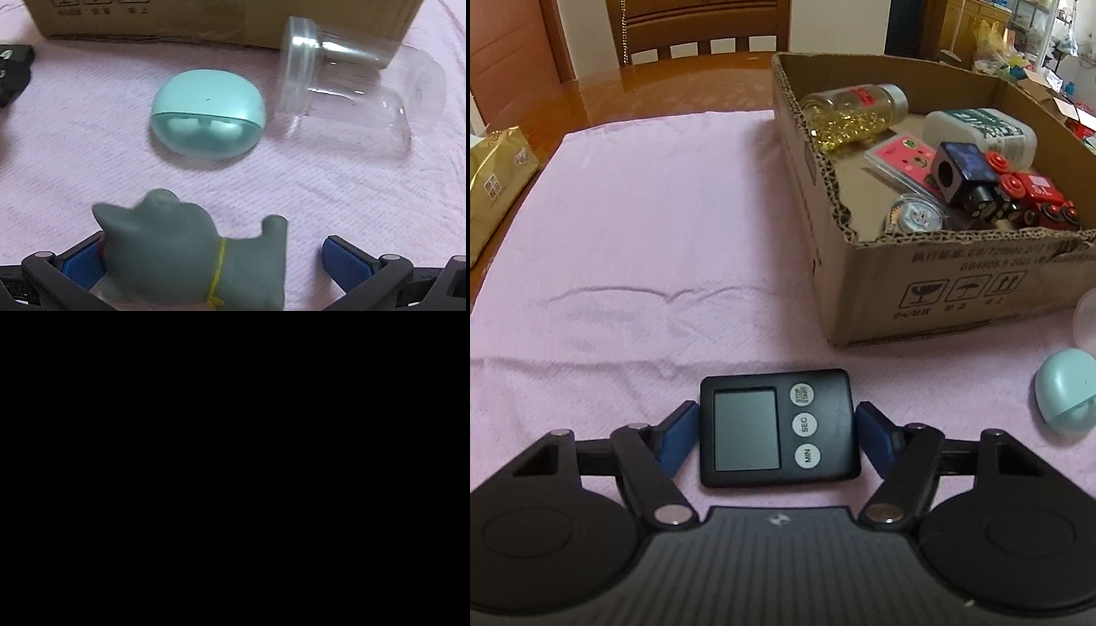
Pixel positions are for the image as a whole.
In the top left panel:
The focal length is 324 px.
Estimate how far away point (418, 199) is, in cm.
16.0
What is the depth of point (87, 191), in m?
0.161
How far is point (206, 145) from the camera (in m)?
0.158
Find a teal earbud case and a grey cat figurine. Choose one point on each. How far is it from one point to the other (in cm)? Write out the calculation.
Teal earbud case: pixel (208, 113), depth ≈ 15.7 cm
Grey cat figurine: pixel (195, 259), depth ≈ 10.7 cm
Offset in the image plane ≈ 5.7 cm
Depth offset = 15.7 − 10.7 = 5.0 cm
Straight-line distance = √(offset in the image plane² + depth offset²) = √(5.7² + 5.0²) = 7.6 cm
